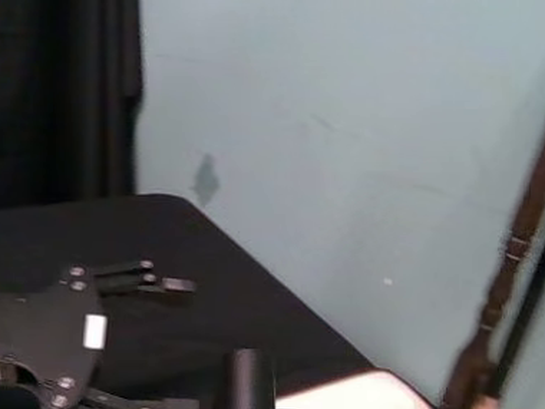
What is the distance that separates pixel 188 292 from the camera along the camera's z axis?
0.33 meters

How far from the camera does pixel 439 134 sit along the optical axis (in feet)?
1.45

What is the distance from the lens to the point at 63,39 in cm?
82.8

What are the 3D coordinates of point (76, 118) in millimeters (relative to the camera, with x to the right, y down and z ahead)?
(-299, -132, 850)

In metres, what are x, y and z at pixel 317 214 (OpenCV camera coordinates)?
(0.043, 0.011, 0.563)

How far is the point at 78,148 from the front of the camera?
33.86 inches

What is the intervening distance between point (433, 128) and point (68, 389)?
322mm

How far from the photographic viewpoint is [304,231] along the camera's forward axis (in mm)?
582

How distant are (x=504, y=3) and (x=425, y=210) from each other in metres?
0.15

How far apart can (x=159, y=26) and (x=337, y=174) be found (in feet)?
1.39

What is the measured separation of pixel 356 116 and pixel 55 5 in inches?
21.08

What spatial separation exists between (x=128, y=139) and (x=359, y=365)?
570mm

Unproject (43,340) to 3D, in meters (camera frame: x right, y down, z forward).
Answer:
(-0.117, 0.070, 0.275)

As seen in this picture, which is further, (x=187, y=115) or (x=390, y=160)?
(x=187, y=115)

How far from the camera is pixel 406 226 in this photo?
18.59 inches

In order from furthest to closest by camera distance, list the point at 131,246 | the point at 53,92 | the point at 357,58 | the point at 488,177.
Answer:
1. the point at 53,92
2. the point at 131,246
3. the point at 357,58
4. the point at 488,177

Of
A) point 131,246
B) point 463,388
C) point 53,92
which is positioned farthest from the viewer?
point 53,92

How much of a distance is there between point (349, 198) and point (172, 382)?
0.23m

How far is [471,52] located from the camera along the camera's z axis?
1.361ft

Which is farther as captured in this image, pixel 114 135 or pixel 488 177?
pixel 114 135

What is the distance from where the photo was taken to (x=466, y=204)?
0.43 metres

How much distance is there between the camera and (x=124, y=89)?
34.40 inches

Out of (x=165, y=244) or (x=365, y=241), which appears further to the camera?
(x=165, y=244)
